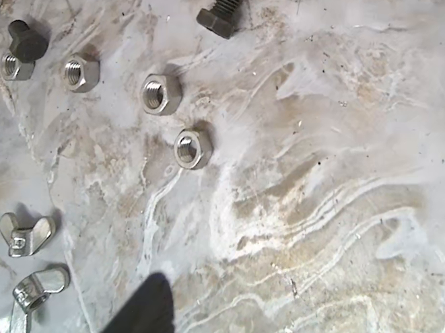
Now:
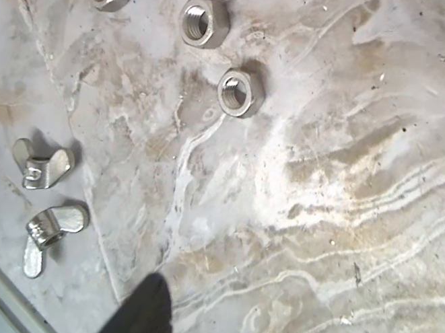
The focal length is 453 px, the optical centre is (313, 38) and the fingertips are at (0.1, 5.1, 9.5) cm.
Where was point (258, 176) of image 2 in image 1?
[212, 217]
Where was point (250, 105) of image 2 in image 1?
[200, 157]
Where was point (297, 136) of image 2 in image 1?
[240, 179]
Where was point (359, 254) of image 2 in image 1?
[294, 271]
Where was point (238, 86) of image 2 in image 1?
[190, 144]
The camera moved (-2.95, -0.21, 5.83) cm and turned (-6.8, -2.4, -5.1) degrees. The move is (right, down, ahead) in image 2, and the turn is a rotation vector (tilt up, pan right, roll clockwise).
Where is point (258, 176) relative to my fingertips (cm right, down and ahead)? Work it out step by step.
Same point in image 1: (212, 217)
Lens distortion: small
Corrected for the turn = (212, 217) rotated by (6.8, 2.4, 5.1) degrees = (223, 148)
Parallax in x = 223 - 258 = -35 px
Pixels from centre = 223 - 313 = -90 px
Depth = (focal length * move right - pixels from centre * move ahead) / parallax = (453 * (-2.95) - (-90) * 5.83) / (-35) = (-1336.35 - (-524.7)) / (-35) = -811.65 / (-35) = 23.2 cm
Right of the camera ~ -2.8 cm
Down from the camera ~ 6.6 cm
Offset = (right, down, depth) - fingertips = (-2.8, 6.6, 23.2) - (0.1, 5.1, 9.5) = (-2.9, 1.5, 13.7) cm
Would closing now pinch that exact spot? no
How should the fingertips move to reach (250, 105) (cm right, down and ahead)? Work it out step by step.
Same point in image 1: (200, 157)
Lens distortion: small
Corrected for the turn = (200, 157) rotated by (6.8, 2.4, 5.1) degrees = (215, 91)
Parallax in x = 215 - 250 = -35 px
Pixels from centre = 215 - 313 = -98 px
Depth = (focal length * move right - pixels from centre * move ahead) / parallax = (453 * (-2.95) - (-98) * 5.83) / (-35) = (-1336.35 - (-571.34)) / (-35) = -765.01 / (-35) = 21.9 cm
Right of the camera ~ -3.1 cm
Down from the camera ~ 3.0 cm
Offset = (right, down, depth) - fingertips = (-3.1, 3.0, 21.9) - (0.1, 5.1, 9.5) = (-3.2, -2.1, 12.4) cm
Would closing now pinch that exact spot? no
